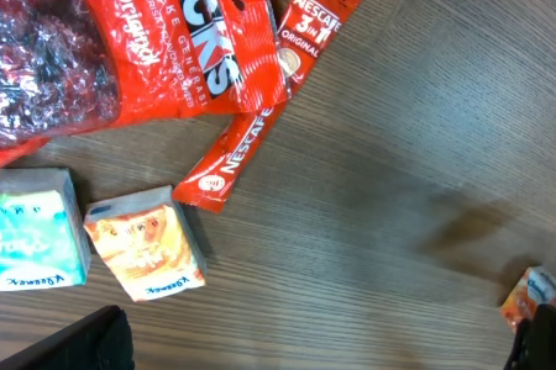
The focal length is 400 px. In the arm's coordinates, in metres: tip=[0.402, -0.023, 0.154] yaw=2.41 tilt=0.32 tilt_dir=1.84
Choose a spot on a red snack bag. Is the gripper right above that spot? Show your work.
Red snack bag: at (121, 49)
Spot straight below the gripper: (254, 90)
Gap right in the image ≈ -0.054 m
Gap up in the image ≈ 0.032 m
Image right, in the arm's axes = (cos(yaw), sin(yaw)) = (cos(2.41), sin(2.41)) = (-0.744, 0.668)
Image up, in the arm's axes = (-sin(yaw), cos(yaw)) = (-0.668, -0.744)
Move = gap right * image right + gap up * image up = -0.054 * (-0.744, 0.668) + 0.032 * (-0.668, -0.744) = (0.019, -0.060) m
Goal = tip + move = (0.402, -0.023) + (0.019, -0.060) = (0.421, -0.083) m
Distance to move = sqrt(0.019^2 + (-0.060)^2) = 0.063 m
Lined up (within 0.02 m)? 0.063 >= 0.02, so no
